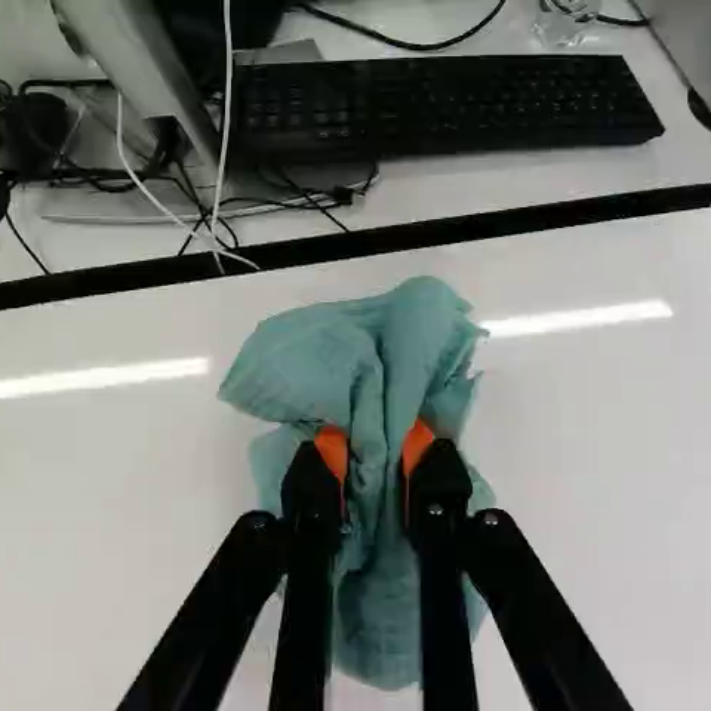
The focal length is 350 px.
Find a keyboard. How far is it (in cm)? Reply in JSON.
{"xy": [313, 111], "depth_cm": 34.1}
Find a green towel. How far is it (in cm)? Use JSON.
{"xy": [359, 366], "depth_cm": 13.2}
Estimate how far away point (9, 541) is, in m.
0.275
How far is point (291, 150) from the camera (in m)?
0.330
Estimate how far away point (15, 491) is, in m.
0.285
